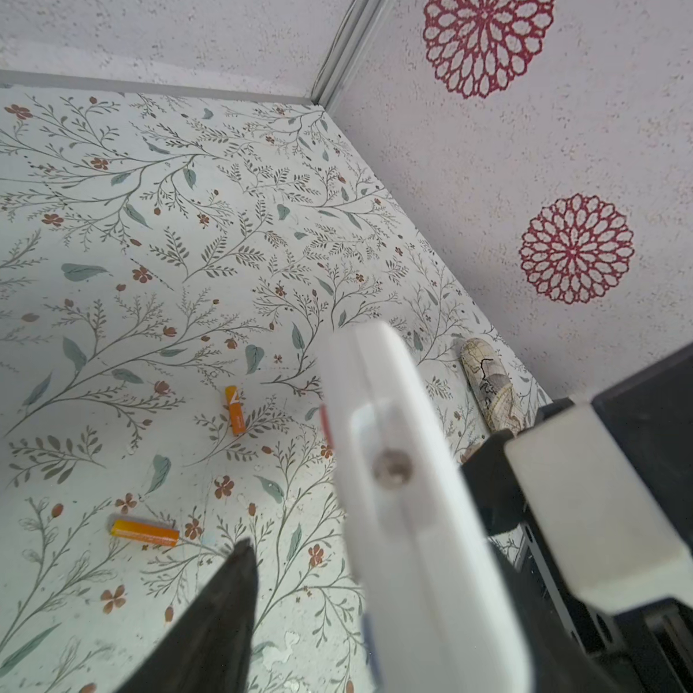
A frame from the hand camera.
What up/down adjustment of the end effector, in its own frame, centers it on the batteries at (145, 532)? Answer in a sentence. It's 0.142 m down.
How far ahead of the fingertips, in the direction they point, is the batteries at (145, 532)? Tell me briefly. 0.125 m more.
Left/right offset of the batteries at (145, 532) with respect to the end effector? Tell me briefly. Estimate: 0.151 m to the left.
